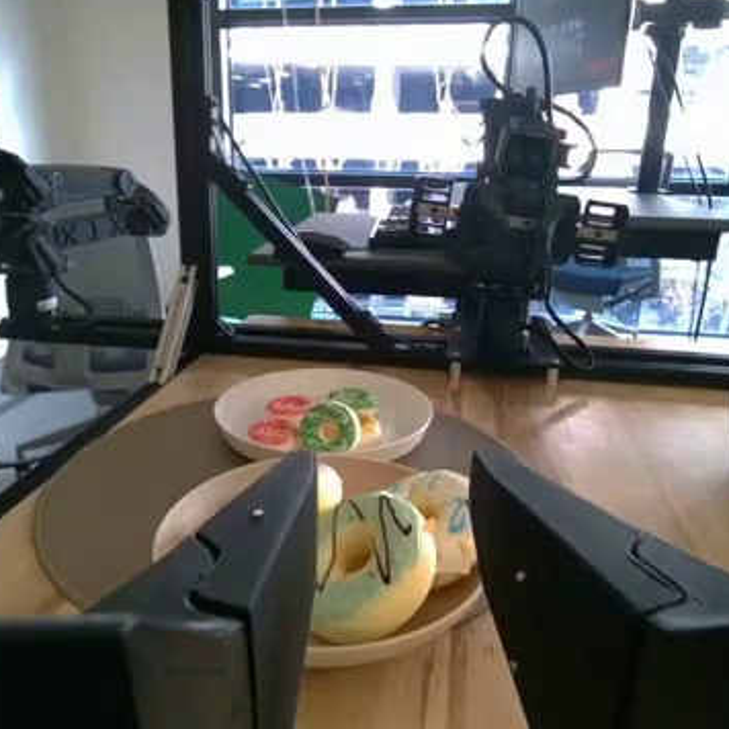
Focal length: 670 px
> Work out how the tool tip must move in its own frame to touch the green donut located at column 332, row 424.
Left by 1.8 centimetres / down by 18.8 centimetres / forward by 40.5 centimetres
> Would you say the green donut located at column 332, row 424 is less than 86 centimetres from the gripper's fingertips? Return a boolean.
True
